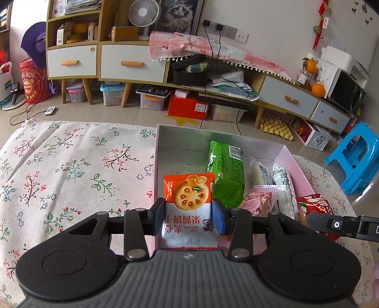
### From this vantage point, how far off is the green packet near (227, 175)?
22 cm.

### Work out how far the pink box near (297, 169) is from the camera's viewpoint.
28 cm.

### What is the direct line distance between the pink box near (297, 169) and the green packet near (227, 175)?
17 cm.

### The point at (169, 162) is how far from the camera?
27 cm.

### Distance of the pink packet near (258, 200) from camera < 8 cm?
Nope.

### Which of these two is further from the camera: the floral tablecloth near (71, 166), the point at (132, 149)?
The point at (132, 149).

